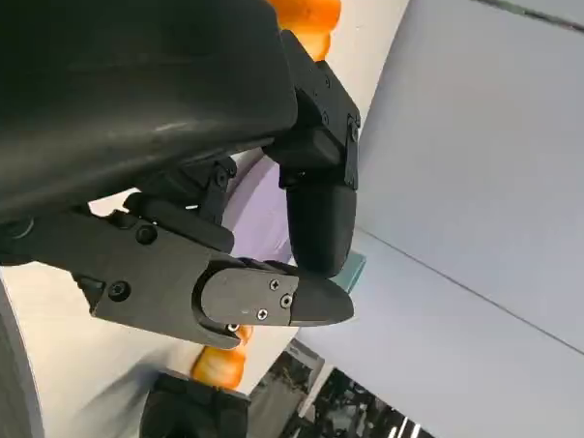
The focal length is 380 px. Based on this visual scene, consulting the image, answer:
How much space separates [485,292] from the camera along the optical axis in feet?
1.95

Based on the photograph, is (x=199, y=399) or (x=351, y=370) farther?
(x=351, y=370)

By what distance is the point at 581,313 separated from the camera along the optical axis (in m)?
0.53

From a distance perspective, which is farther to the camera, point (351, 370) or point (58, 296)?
point (351, 370)

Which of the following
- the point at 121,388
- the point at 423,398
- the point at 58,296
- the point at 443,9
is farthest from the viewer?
the point at 423,398

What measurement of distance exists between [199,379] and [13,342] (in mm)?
280

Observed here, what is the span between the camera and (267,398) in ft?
7.05

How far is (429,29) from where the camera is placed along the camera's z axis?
493 millimetres

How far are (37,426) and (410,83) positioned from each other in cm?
55.4

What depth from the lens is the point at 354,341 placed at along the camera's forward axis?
77.1 centimetres

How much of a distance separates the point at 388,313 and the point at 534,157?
36.6 cm

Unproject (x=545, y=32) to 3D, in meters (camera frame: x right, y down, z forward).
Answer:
(0.293, -0.217, 0.430)

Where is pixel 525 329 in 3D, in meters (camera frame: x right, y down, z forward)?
(0.367, 0.174, 0.581)

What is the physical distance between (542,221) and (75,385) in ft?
1.86

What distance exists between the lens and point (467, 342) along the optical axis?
2.099 feet

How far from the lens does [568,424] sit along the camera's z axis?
0.59m

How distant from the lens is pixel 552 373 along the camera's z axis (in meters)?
0.58

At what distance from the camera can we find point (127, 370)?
0.34 metres

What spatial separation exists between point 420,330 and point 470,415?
0.19 meters

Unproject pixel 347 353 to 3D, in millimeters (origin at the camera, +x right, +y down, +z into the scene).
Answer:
(117, 283, 791)

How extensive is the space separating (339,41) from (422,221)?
0.33 metres

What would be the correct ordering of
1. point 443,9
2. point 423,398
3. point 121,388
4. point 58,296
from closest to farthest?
point 58,296 → point 121,388 → point 443,9 → point 423,398
